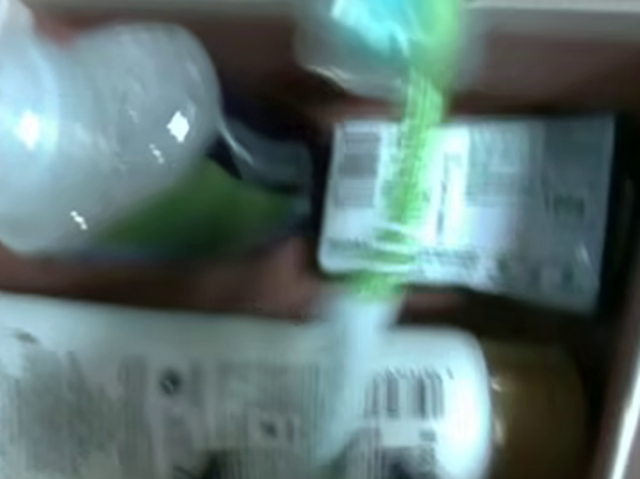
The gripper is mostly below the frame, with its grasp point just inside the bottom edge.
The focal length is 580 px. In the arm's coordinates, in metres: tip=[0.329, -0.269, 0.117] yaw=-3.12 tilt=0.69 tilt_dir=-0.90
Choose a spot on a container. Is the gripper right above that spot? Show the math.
Container: at (594, 50)
Going straight down, the gripper lands at: (396, 418)
Offset right in the image ≈ 0.049 m
Offset up in the image ≈ 0.084 m
Image right, in the arm's axes = (cos(yaw), sin(yaw)) = (cos(-3.12), sin(-3.12)) = (-1.000, -0.022)
Image up, in the arm's axes = (-sin(yaw), cos(yaw)) = (0.022, -1.000)
Move = offset right × image right + offset up × image up = 0.049 × (-1.000, -0.022) + 0.084 × (0.022, -1.000) = (-0.047, -0.085) m
Goal = tip + move = (0.329, -0.269) + (-0.047, -0.085) = (0.282, -0.354) m
Length of the move = √((-0.047)² + (-0.085)²) = 0.097 m
Lined up (within 0.02 m)? 0.097 ≥ 0.02, so no
